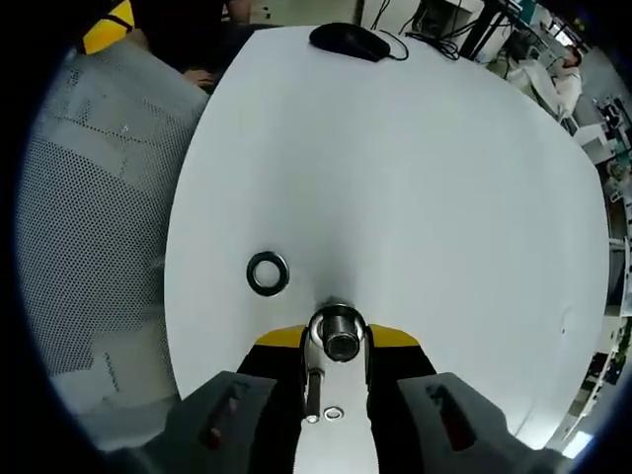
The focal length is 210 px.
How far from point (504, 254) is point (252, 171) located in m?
0.276

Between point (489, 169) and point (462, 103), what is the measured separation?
0.103m

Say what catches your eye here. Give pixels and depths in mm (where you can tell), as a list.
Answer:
- thin bolt [312,391]: 128 mm
- white oval tabletop [415,187]: 176 mm
- small silver nut [333,413]: 147 mm
- shiny silver ring-shaped washer [315,329]

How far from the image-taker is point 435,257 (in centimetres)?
16.9

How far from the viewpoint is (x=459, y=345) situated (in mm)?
158

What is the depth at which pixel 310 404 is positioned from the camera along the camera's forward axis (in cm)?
11.0

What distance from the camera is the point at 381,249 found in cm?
16.8

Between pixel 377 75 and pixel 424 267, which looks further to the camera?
pixel 377 75

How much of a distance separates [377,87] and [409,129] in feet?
0.225

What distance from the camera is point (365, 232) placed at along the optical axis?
0.557 ft

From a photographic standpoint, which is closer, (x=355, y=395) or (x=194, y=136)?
(x=355, y=395)

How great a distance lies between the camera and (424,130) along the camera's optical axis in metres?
0.186

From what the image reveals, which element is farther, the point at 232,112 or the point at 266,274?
the point at 232,112

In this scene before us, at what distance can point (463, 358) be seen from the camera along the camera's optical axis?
156 mm

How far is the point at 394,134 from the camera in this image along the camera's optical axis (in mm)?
183

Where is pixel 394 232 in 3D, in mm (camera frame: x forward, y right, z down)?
(170, 56, -3)

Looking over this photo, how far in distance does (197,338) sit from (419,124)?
31.4cm

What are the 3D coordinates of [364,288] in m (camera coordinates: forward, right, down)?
(0.164, 0.030, 0.042)
